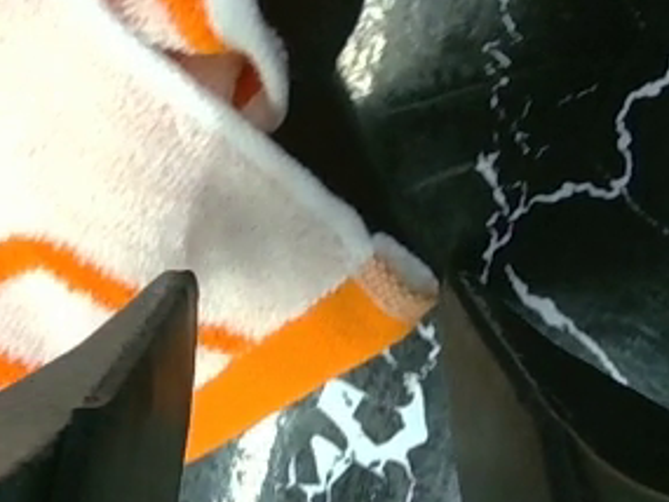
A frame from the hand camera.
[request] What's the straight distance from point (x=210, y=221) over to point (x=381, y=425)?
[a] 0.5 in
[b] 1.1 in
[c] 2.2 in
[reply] c
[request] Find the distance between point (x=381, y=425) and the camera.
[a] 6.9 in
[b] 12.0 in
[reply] a
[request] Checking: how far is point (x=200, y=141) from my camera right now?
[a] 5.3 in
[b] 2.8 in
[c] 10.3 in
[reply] a
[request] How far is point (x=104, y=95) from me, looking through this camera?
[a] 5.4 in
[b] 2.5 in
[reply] a
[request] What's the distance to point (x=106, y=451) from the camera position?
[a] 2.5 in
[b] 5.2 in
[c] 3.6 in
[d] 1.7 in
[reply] c
